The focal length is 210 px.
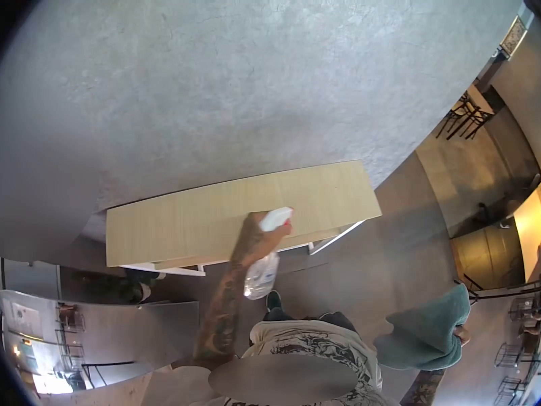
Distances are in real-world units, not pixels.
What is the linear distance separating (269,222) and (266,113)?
212 mm

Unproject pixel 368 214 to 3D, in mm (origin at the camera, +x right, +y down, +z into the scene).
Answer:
(289, 35, 567)

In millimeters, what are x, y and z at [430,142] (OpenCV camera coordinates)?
(1982, -762, 1938)

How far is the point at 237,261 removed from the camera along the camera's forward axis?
1.176 feet

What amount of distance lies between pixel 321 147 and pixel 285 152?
10.0cm

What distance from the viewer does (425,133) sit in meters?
0.511

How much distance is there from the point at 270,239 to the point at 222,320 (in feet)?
0.604

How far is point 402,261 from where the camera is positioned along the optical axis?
1.467m

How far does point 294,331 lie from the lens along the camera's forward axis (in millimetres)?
427

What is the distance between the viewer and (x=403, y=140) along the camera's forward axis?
53.7 cm

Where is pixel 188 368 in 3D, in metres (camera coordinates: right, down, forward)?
(-0.161, 0.304, 0.269)

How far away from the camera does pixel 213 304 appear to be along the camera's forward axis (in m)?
0.347

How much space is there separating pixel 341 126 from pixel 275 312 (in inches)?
30.69

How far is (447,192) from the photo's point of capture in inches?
62.52

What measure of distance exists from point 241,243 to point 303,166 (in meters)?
0.324

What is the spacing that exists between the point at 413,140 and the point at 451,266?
1688 mm

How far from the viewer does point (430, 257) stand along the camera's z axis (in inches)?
54.94

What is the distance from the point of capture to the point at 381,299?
61.10 inches
